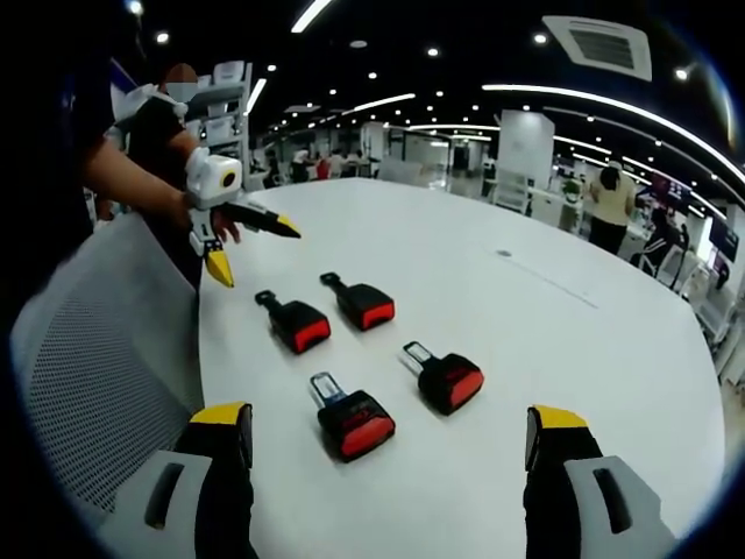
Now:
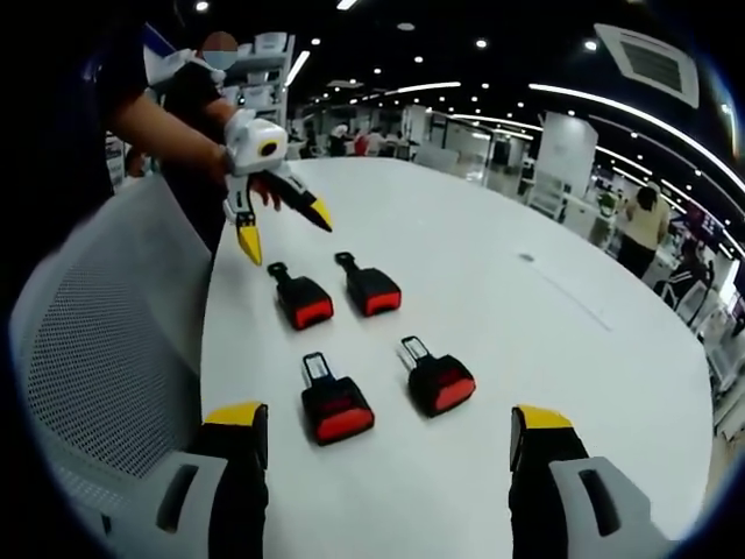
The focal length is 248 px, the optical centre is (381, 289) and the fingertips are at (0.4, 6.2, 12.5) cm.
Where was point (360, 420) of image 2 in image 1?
[381, 430]
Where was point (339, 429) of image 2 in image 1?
[362, 442]
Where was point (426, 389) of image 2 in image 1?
[437, 389]
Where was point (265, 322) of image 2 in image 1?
[263, 350]
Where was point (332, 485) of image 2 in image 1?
[359, 497]
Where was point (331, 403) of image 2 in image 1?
[350, 418]
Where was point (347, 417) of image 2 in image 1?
[368, 429]
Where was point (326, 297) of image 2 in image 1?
[322, 317]
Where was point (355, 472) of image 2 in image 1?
[381, 482]
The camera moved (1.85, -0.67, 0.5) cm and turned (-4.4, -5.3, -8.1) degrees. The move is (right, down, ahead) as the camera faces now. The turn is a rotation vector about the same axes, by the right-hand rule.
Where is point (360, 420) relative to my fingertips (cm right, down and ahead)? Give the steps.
Same point in image 1: (381, 430)
Lens distortion: large, but it mostly cancels out here
Without the rotation = (381, 430) rotated by (4.4, 5.3, 8.1) degrees = (386, 406)
Disparity in x = 386 - 360 = 26 px
Pixels from centre = 386 - 381 = 5 px
Depth = (focal length * move right - pixels from centre * move ahead) / disparity = (248 * 1.85 - 5 * 0.5) / 26 = (458.8 - 2.5) / 26 = 456.3 / 26 = 17.6 cm
Right of the camera ≈ -1.7 cm
Down from the camera ≈ 10.5 cm
From the fingertips = (right, down, depth) - fingertips = (-1.7, 10.5, 17.6) - (0.4, 6.2, 12.5) = (-2.1, 4.3, 5.1) cm
Is that point where the fingertips would close? no
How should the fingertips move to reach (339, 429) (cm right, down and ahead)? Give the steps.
Same point in image 1: (362, 442)
Lens distortion: large, but it mostly cancels out here
Without the rotation = (362, 442) rotated by (4.4, 5.3, 8.1) degrees = (366, 414)
Disparity in x = 366 - 339 = 27 px
Pixels from centre = 366 - 381 = -15 px
Depth = (focal length * move right - pixels from centre * move ahead) / disparity = (248 * 1.85 - (-15) * 0.5) / 27 = (458.8 - (-7.5)) / 27 = 466.3 / 27 = 17.3 cm
Right of the camera ≈ -3.3 cm
Down from the camera ≈ 11.2 cm
From the fingertips = (right, down, depth) - fingertips = (-3.3, 11.2, 17.3) - (0.4, 6.2, 12.5) = (-3.7, 5.0, 4.8) cm
Is that point where the fingertips would close? no
